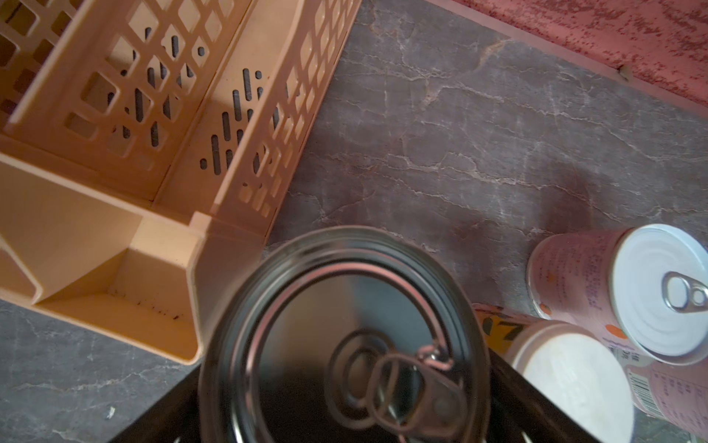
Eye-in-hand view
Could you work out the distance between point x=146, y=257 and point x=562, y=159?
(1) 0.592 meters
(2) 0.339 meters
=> (2)
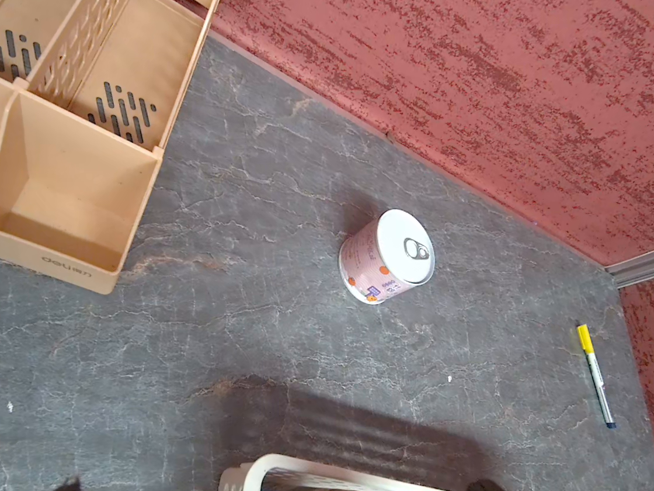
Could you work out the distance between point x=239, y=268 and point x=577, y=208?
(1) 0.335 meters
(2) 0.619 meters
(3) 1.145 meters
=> (2)
